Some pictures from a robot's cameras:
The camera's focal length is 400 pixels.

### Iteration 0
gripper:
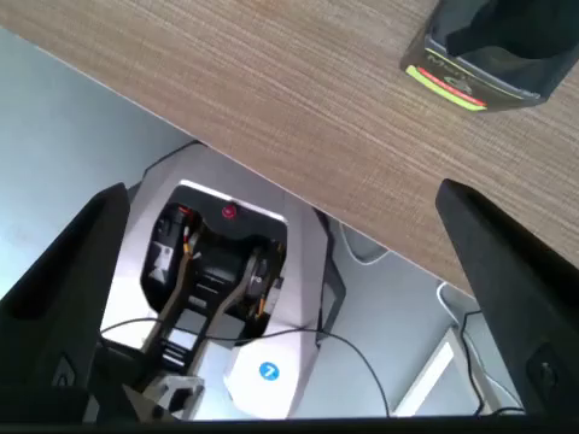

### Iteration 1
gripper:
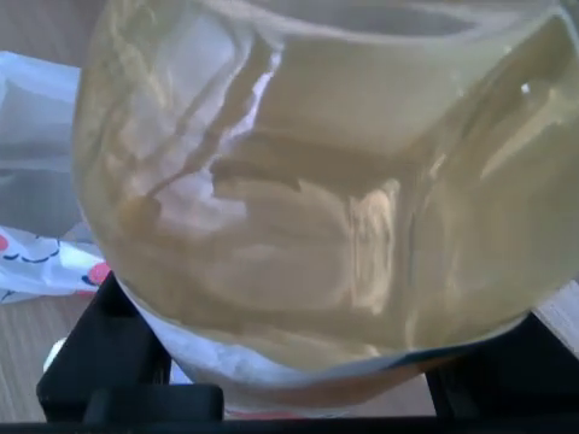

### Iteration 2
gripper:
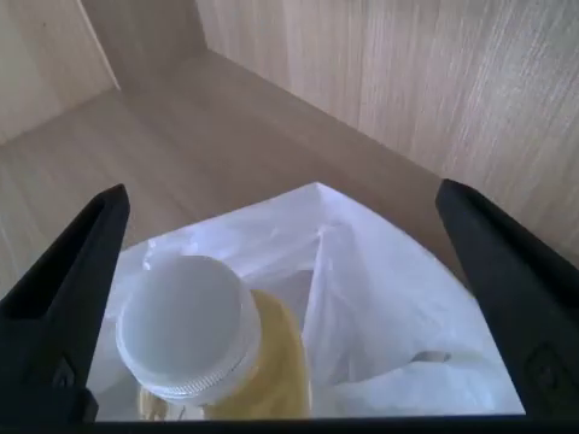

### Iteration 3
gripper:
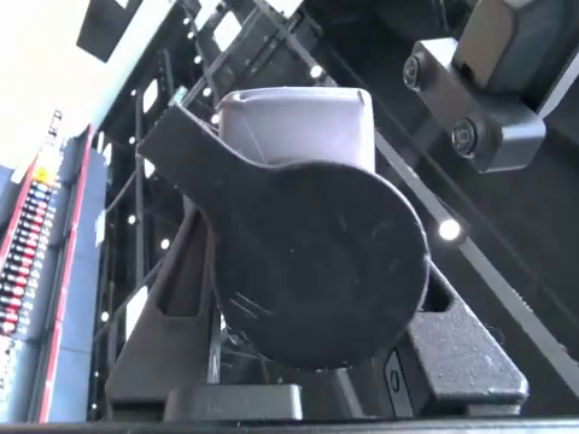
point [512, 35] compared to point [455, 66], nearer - Point [512, 35].
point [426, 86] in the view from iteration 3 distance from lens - 22.4 centimetres.
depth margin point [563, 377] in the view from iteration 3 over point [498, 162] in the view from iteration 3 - 214.7 centimetres.
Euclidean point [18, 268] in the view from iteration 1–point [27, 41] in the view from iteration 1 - 38.2 centimetres.
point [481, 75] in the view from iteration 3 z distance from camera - 19.2 centimetres.
